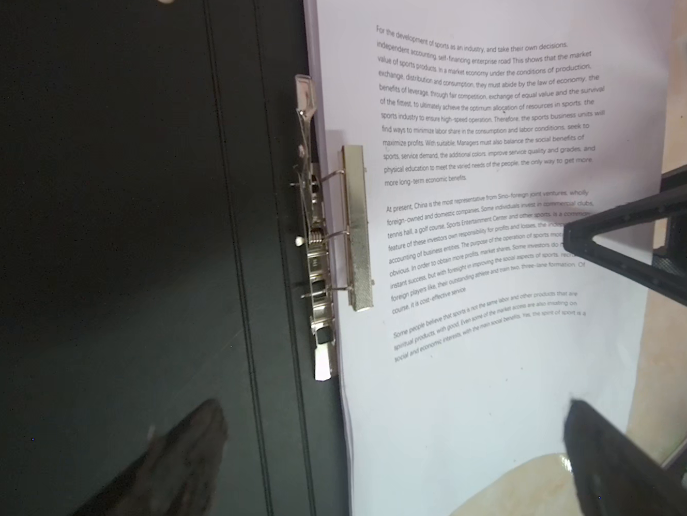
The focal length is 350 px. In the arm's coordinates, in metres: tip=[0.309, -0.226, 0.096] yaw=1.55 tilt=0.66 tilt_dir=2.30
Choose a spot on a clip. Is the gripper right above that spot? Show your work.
Clip: pixel (355, 227)
Going straight down, the gripper lands at: (300, 329)
Gap right in the picture ≈ 0.018 m
Gap up in the picture ≈ 0.046 m
Picture right, in the arm's axes = (cos(yaw), sin(yaw)) = (cos(1.55), sin(1.55)) = (0.021, 1.000)
Picture up, in the arm's axes = (-sin(yaw), cos(yaw)) = (-1.000, 0.021)
Move = gap right × picture right + gap up × picture up = 0.018 × (0.021, 1.000) + 0.046 × (-1.000, 0.021) = (-0.046, 0.019) m
Target = tip + move = (0.309, -0.226) + (-0.046, 0.019) = (0.263, -0.207) m
Length of the move = √((-0.046)² + 0.019²) = 0.050 m
Lined up (within 0.02 m)? 0.050 ≥ 0.02, so no
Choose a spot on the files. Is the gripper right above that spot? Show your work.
Files: pixel (473, 384)
Going straight down, the gripper lands at: (300, 329)
Gap right in the picture ≈ 0.113 m
Gap up in the picture ≈ -0.053 m
Picture right, in the arm's axes = (cos(yaw), sin(yaw)) = (cos(1.55), sin(1.55)) = (0.021, 1.000)
Picture up, in the arm's axes = (-sin(yaw), cos(yaw)) = (-1.000, 0.021)
Move = gap right × picture right + gap up × picture up = 0.113 × (0.021, 1.000) + (-0.053) × (-1.000, 0.021) = (0.055, 0.112) m
Target = tip + move = (0.309, -0.226) + (0.055, 0.112) = (0.364, -0.114) m
Length of the move = √(0.055² + 0.112²) = 0.125 m
Lined up (within 0.02 m)? 0.125 ≥ 0.02, so no
